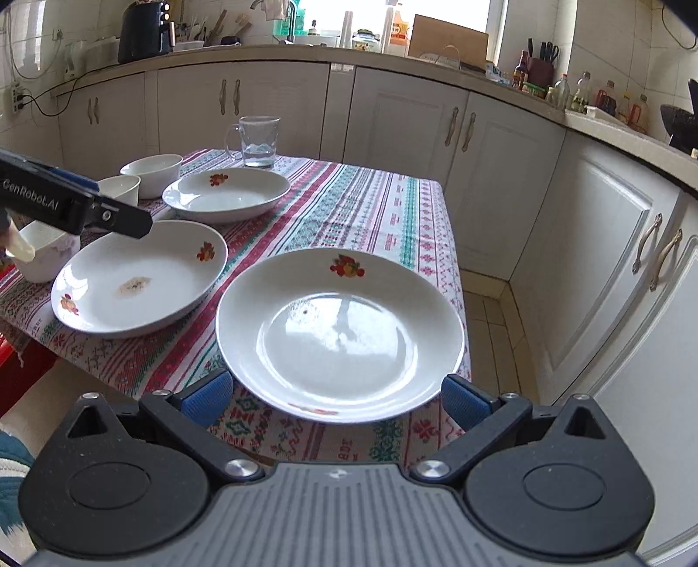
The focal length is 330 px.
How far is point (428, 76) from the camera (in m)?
0.816
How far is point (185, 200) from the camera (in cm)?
42.2
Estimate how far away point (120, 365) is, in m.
0.206
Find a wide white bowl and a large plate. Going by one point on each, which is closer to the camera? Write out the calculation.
Wide white bowl: pixel (236, 193), depth ~ 47.1 cm
Large plate: pixel (333, 335), depth ~ 25.7 cm
Depths: 25.7 < 47.1
Closer: large plate
